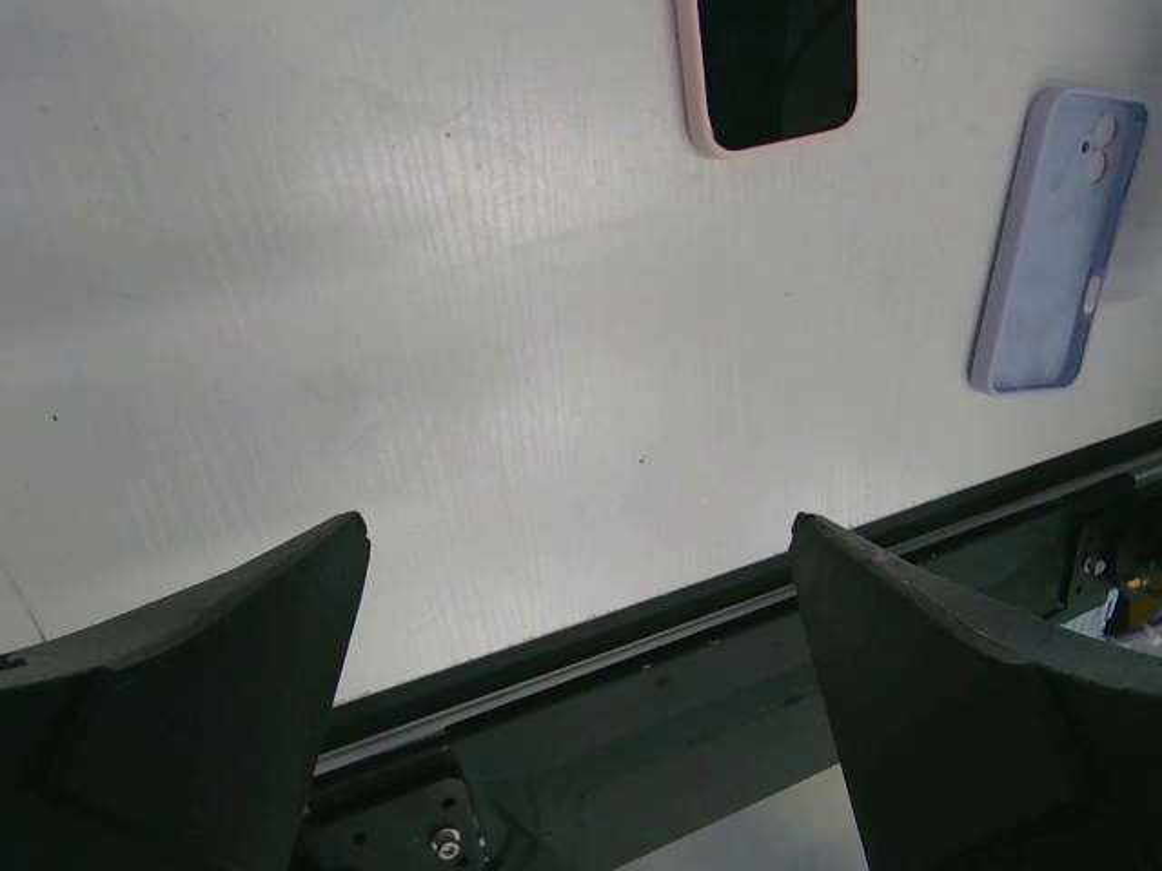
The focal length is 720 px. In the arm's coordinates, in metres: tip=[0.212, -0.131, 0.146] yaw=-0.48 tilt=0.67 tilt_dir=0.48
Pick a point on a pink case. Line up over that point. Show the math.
Pink case: at (772, 73)
Spot straight below the gripper: (432, 381)
Gap right in the picture: about 0.131 m
Gap up in the picture: about 0.108 m
Picture right, in the arm's axes = (cos(yaw), sin(yaw)) = (cos(-0.48), sin(-0.48)) = (0.887, -0.462)
Picture up, in the arm's axes = (-sin(yaw), cos(yaw)) = (0.462, 0.887)
Move = gap right * picture right + gap up * picture up = 0.131 * (0.887, -0.462) + 0.108 * (0.462, 0.887) = (0.166, 0.035) m
Goal = tip + move = (0.212, -0.131) + (0.166, 0.035) = (0.378, -0.096) m
Length of the move = sqrt(0.166^2 + 0.035^2) = 0.170 m
Lined up already (within 0.02 m)? 0.170 >= 0.02, so no
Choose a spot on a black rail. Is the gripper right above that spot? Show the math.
Black rail: at (727, 626)
Spot straight below the gripper: (432, 381)
Gap right in the picture: about 0.141 m
Gap up in the picture: about -0.146 m
Picture right, in the arm's axes = (cos(yaw), sin(yaw)) = (cos(-0.48), sin(-0.48)) = (0.887, -0.462)
Picture up, in the arm's axes = (-sin(yaw), cos(yaw)) = (0.462, 0.887)
Move = gap right * picture right + gap up * picture up = 0.141 * (0.887, -0.462) + (-0.146) * (0.462, 0.887) = (0.058, -0.195) m
Goal = tip + move = (0.212, -0.131) + (0.058, -0.195) = (0.270, -0.326) m
Length of the move = sqrt(0.058^2 + (-0.195)^2) = 0.203 m
Lined up (within 0.02 m)? 0.203 >= 0.02, so no
